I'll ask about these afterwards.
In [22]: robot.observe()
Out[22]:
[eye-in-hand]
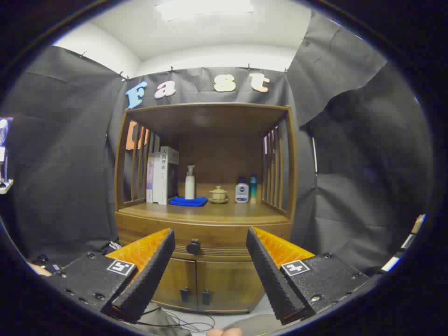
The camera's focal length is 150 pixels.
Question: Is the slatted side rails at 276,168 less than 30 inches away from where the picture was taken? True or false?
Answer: true

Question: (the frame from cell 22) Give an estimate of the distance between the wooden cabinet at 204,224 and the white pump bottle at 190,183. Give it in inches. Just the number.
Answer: 13

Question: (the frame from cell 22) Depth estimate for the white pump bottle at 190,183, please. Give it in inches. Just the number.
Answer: 27

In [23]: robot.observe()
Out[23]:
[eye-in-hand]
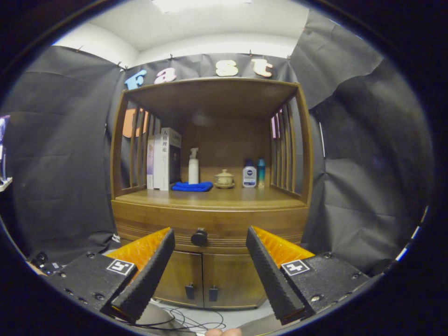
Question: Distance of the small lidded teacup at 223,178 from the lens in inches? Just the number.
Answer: 24

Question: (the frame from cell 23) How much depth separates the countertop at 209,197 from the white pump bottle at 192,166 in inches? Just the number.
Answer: 7

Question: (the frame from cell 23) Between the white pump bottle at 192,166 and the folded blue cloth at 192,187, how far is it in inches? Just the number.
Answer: 5

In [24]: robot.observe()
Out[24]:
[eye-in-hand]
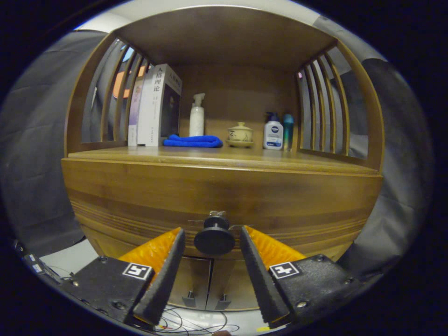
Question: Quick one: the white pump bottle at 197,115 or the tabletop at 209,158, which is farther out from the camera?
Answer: white pump bottle

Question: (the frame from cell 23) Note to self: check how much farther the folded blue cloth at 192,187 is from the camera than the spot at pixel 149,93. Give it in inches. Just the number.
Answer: 6

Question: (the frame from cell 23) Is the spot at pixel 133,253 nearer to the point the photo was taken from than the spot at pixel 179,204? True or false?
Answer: true

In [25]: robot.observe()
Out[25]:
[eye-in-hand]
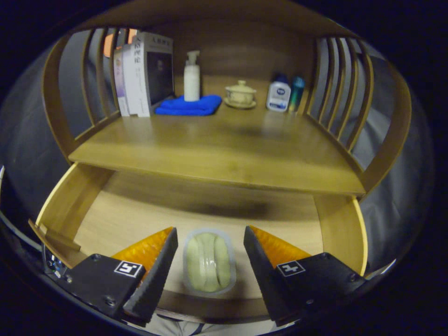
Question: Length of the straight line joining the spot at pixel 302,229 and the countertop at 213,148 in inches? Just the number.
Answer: 9

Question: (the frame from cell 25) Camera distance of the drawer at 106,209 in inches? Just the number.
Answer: 9

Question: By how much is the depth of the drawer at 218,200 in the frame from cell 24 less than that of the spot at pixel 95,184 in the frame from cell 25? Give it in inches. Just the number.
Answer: 3

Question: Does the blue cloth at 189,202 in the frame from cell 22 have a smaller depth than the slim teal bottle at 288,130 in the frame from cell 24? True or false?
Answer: false

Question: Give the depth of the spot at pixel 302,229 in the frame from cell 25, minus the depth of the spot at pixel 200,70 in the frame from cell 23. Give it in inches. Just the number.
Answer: -31

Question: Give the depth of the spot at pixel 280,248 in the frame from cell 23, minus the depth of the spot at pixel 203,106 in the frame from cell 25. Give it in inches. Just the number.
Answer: -8

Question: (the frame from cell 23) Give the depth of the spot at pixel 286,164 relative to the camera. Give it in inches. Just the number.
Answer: 19

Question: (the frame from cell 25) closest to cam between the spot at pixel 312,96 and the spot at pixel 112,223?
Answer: spot at pixel 112,223

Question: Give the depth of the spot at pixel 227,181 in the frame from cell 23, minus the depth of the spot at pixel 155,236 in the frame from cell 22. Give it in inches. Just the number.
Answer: 20

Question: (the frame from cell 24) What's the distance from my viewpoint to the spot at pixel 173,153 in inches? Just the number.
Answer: 8

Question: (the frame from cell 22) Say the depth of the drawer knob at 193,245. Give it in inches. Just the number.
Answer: 12

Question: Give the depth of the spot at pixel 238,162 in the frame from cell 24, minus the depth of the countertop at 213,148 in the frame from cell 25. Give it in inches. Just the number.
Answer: -2

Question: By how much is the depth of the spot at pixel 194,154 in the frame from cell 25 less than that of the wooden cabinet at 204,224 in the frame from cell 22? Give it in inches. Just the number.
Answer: 7

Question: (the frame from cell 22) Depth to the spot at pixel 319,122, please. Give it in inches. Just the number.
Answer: 35

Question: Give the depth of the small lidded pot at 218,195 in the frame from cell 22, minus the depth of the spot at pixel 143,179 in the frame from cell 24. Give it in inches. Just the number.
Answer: 19

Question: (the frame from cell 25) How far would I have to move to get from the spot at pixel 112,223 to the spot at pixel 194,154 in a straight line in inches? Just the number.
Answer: 9

